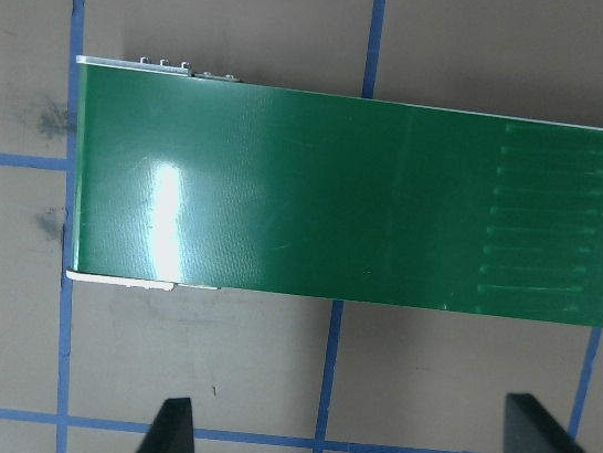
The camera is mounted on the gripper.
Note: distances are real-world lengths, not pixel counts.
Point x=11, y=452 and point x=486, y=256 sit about 47 cm from each other.
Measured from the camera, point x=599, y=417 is 49 cm away.
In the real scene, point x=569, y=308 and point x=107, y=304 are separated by 39 cm, point to point.
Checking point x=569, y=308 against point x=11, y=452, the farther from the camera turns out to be point x=11, y=452.
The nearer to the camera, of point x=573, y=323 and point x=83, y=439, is point x=573, y=323.
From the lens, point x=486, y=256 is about 39 cm away.
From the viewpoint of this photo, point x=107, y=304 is 46 cm away.
